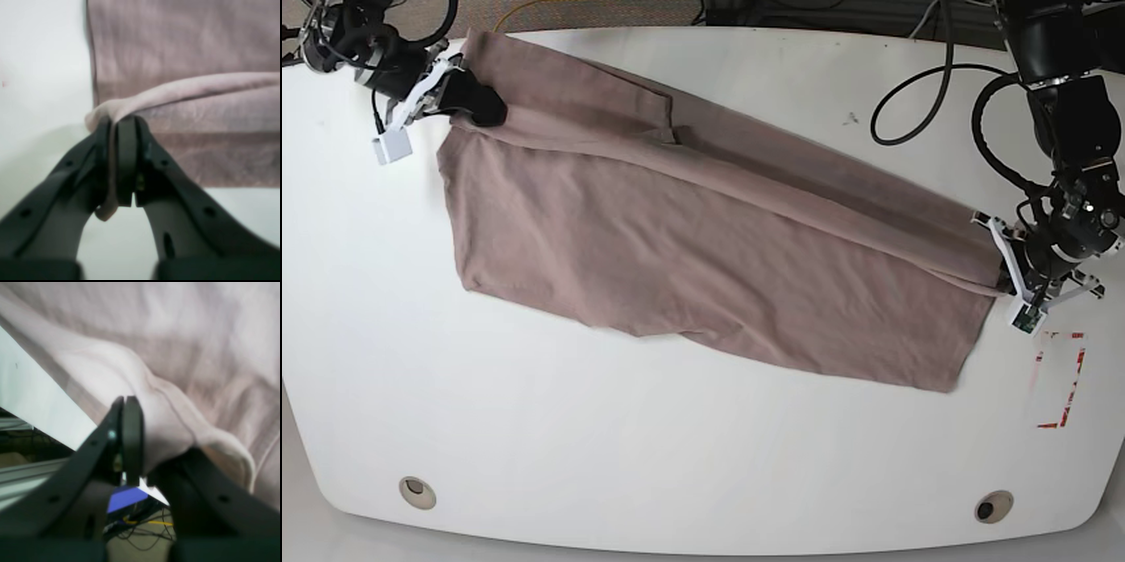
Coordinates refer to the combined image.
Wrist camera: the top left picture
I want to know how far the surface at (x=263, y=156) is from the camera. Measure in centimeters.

About 17.2 centimetres

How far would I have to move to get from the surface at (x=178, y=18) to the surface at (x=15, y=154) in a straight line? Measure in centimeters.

About 21.7 centimetres

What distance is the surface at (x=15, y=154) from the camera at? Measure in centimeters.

About 22.9 centimetres

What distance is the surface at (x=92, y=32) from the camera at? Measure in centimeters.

About 20.0 centimetres

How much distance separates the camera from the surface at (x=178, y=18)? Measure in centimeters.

About 18.6 centimetres

